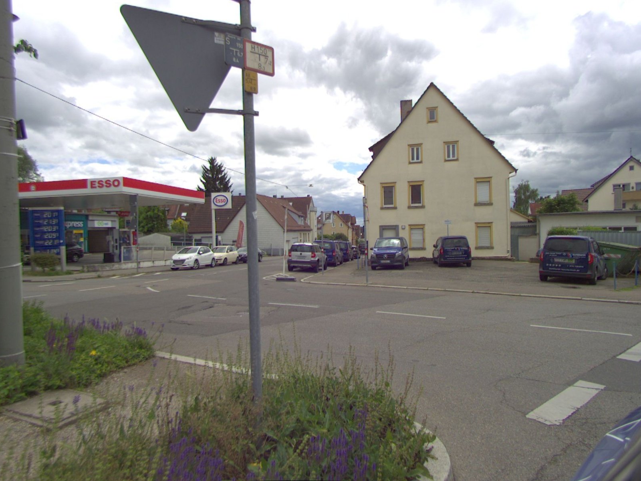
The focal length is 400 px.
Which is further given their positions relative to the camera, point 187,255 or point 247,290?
point 187,255

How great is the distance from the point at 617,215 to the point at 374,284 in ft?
90.5

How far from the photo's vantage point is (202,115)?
8.88 ft

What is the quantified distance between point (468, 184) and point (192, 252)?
771 inches

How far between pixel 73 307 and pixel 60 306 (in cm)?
32

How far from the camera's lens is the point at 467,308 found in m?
9.46

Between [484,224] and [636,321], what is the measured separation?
21.7 m

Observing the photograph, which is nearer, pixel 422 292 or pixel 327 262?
pixel 422 292

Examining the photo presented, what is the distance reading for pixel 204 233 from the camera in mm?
59892

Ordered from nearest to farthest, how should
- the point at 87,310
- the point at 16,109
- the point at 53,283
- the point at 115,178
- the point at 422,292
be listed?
the point at 16,109 → the point at 87,310 → the point at 422,292 → the point at 53,283 → the point at 115,178

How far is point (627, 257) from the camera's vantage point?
61.1ft

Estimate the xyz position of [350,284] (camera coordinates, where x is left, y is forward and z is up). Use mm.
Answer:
(-1087, 14766, -1565)

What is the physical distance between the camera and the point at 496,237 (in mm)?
28634

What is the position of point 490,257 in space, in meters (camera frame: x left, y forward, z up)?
(-11.45, 27.50, -1.08)

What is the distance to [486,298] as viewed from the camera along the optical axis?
36.8ft

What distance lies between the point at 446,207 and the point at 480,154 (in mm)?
4194

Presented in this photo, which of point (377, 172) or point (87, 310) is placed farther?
point (377, 172)

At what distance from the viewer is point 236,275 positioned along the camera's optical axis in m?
17.8

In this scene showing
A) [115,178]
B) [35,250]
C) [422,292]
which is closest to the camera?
[422,292]

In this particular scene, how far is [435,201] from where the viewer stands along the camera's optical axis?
29.3 meters

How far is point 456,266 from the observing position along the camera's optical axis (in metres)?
21.8

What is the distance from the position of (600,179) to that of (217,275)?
66.3 meters

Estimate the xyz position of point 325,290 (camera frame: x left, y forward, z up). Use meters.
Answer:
(-0.15, 12.87, -1.54)
